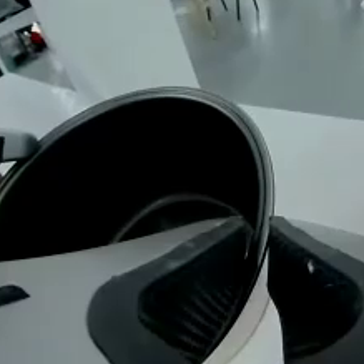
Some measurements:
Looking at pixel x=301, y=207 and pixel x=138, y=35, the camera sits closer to pixel x=301, y=207.
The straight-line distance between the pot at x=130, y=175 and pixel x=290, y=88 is 4.5ft.
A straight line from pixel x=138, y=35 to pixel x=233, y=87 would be 3.6ft long.
